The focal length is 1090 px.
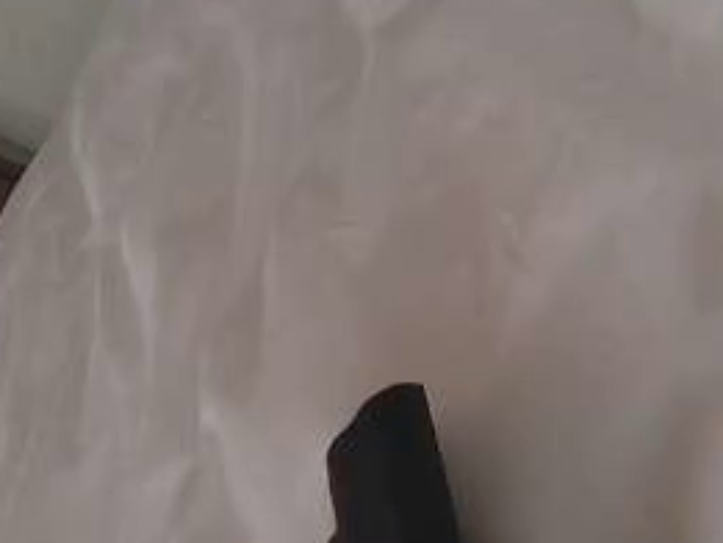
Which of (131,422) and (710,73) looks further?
(131,422)

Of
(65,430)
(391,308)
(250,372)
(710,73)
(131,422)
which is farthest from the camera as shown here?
(65,430)

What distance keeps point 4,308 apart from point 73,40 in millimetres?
2464

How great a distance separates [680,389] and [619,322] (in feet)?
0.092

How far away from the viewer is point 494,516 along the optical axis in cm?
26.1

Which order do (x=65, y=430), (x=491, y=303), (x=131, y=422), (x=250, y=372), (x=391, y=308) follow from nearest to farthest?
(x=491, y=303), (x=391, y=308), (x=250, y=372), (x=131, y=422), (x=65, y=430)

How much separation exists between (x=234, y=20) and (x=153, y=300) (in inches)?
8.22

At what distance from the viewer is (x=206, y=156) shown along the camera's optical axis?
62.4 centimetres

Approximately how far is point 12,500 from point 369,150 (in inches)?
16.26

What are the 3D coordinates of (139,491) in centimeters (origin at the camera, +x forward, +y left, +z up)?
(49.4, 10.0, -10.1)

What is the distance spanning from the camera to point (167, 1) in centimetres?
95.2

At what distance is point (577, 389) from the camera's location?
0.252 meters

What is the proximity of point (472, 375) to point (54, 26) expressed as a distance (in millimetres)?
3328

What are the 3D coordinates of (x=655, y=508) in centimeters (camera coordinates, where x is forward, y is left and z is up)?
(21.8, -6.1, -4.9)

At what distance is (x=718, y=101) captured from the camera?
248 millimetres

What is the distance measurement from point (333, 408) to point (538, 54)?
0.124 meters

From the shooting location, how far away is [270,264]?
0.448 meters

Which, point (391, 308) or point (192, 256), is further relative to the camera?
point (192, 256)

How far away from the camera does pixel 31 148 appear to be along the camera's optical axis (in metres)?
3.429

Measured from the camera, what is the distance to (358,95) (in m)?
0.432

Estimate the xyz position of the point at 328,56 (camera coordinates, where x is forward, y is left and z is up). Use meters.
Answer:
(0.498, 0.014, 0.093)

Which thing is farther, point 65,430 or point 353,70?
point 65,430

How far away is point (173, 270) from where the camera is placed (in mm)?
589
